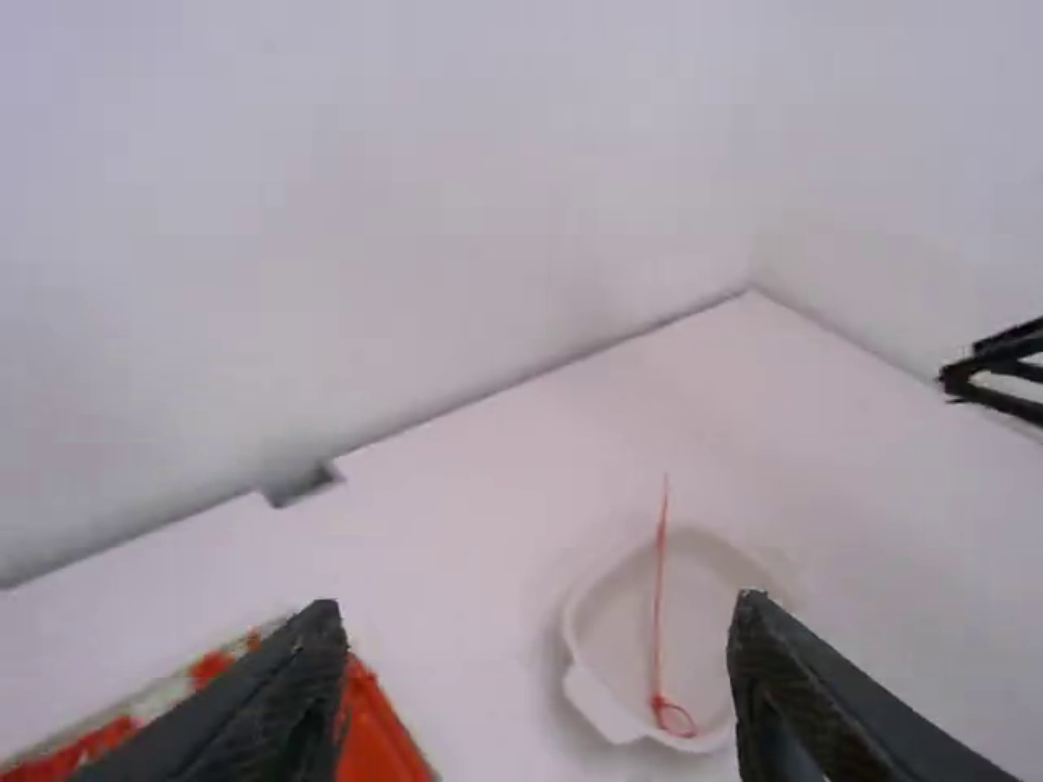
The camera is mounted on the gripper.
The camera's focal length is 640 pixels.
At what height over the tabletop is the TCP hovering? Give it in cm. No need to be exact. 35 centimeters
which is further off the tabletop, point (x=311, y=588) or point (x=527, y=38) point (x=527, y=38)
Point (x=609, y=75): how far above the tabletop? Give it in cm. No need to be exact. 32 centimeters
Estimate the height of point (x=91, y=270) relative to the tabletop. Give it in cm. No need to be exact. 21 centimeters
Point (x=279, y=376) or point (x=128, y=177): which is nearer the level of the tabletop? point (x=279, y=376)
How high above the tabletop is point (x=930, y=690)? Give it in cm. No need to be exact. 0 centimeters
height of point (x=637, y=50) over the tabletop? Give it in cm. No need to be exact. 34 centimeters
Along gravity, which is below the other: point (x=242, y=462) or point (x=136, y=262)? point (x=242, y=462)
